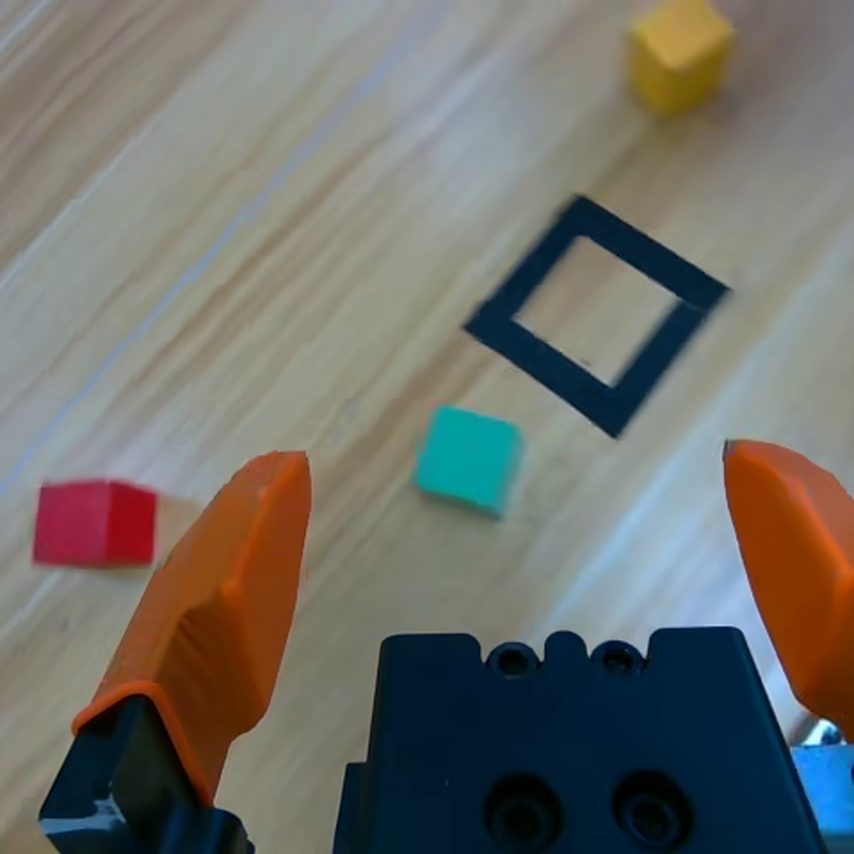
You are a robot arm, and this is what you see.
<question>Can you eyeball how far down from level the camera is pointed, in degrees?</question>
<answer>70 deg.</answer>
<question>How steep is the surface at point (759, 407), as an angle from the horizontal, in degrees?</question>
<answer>0 deg.</answer>
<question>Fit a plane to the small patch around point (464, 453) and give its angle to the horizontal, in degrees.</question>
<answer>1 deg.</answer>
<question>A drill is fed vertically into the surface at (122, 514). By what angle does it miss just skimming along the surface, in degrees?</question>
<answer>0 deg.</answer>
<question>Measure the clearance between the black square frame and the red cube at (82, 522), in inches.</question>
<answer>7.3 inches.</answer>
